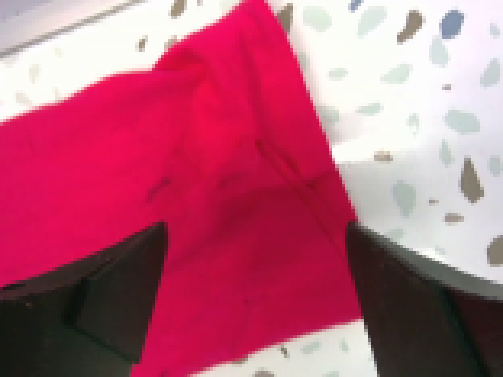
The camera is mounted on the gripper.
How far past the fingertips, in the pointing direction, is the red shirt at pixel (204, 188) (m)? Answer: 0.048 meters
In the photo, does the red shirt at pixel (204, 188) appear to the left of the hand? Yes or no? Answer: Yes
